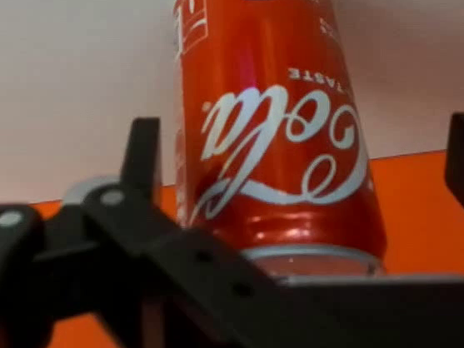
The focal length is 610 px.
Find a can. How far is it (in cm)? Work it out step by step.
Position in the image: (271, 115)
Edge pixels: (181, 118), (358, 115)
Size in pixels = sqrt((358 - 181)**2 + (118 - 115)**2) = 177 px
True size ~ 5.2 cm
Distance = focal length * true size / size in pixels = 610 * 5.2 / 177 = 17.9 cm
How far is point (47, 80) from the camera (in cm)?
25.8
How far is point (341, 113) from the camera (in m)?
0.17
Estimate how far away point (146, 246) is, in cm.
9.8
